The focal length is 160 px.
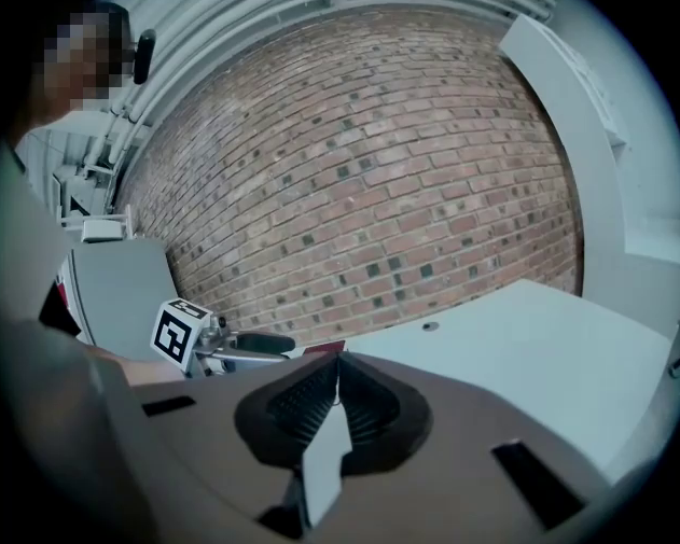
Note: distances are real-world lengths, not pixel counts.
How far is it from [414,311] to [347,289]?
0.260m

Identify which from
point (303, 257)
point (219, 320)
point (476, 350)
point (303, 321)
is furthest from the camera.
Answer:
point (303, 321)

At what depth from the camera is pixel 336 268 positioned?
1.859 ft

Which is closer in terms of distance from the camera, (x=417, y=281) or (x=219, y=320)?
(x=219, y=320)

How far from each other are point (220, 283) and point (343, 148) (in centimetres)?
77.0

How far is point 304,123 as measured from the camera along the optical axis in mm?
476

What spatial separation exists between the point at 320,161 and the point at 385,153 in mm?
223

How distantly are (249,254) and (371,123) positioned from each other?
67.6 cm

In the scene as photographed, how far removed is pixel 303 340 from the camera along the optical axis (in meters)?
0.650

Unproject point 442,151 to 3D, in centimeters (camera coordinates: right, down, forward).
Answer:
(35.6, -42.1, 43.1)

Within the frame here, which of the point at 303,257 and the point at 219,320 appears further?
the point at 303,257

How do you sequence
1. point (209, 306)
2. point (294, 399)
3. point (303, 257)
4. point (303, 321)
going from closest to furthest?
point (294, 399) → point (303, 257) → point (303, 321) → point (209, 306)

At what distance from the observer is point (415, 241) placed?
0.509 m

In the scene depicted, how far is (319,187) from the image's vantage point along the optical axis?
20.45 inches

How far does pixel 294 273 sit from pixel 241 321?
0.384 meters

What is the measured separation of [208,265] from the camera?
2.155ft

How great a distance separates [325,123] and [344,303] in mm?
670

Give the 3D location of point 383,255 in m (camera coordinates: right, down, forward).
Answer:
(0.145, -0.054, 0.535)

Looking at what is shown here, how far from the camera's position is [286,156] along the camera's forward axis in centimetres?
51.2

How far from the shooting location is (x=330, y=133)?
1.551 ft

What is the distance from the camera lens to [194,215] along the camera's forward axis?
2.041 ft

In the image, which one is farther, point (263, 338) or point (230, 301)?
point (230, 301)

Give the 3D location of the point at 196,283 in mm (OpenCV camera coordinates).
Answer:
(-754, 64, 695)
